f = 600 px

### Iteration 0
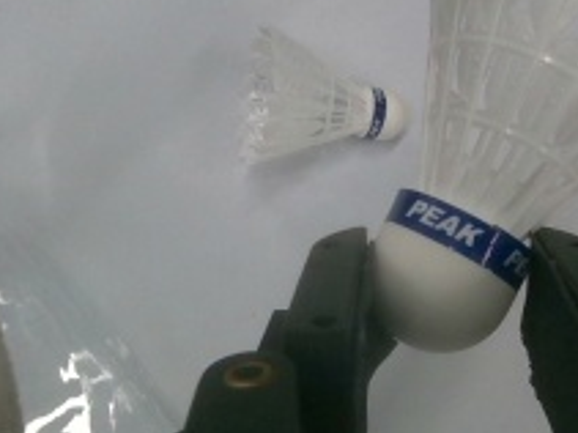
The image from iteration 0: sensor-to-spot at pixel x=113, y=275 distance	29.0 cm.
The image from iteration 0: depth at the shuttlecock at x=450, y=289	9.1 cm.

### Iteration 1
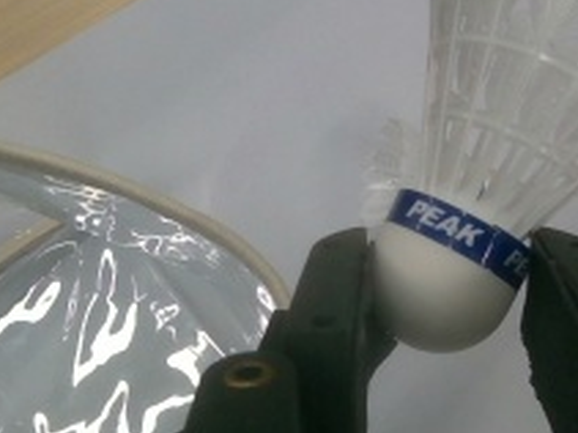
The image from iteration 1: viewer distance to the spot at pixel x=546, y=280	8.7 cm.

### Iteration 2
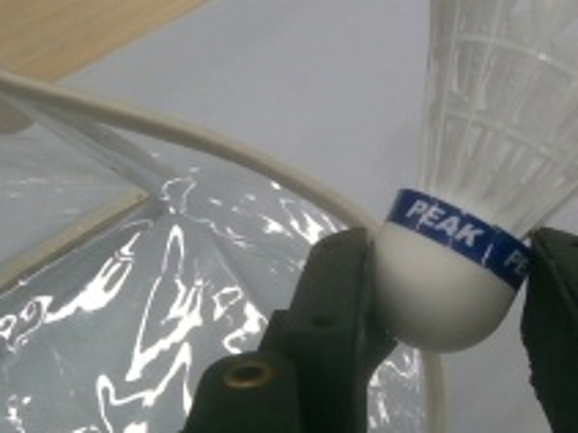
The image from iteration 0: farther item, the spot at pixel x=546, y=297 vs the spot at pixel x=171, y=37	The spot at pixel x=171, y=37.
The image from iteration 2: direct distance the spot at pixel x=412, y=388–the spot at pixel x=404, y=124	16.6 cm.
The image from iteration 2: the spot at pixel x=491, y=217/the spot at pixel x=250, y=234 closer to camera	The spot at pixel x=491, y=217.
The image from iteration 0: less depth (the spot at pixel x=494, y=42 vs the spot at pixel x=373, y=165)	The spot at pixel x=494, y=42.
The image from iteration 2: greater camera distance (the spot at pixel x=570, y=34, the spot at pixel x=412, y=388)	The spot at pixel x=412, y=388.
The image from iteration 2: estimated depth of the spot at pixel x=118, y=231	36.4 cm.
